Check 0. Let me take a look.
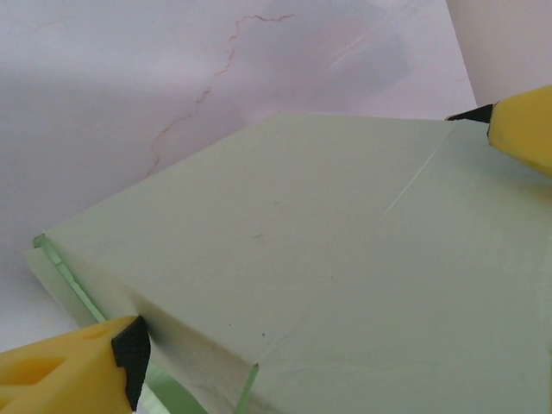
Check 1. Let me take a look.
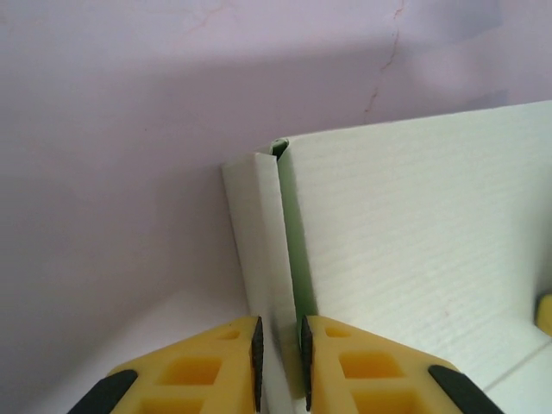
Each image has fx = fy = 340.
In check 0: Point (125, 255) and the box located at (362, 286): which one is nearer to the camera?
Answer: the box located at (362, 286)
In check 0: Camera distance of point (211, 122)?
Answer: 0.222 meters
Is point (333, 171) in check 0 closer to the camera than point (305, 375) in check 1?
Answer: no
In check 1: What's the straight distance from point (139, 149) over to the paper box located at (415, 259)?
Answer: 0.091 meters
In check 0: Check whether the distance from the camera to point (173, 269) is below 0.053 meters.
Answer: no
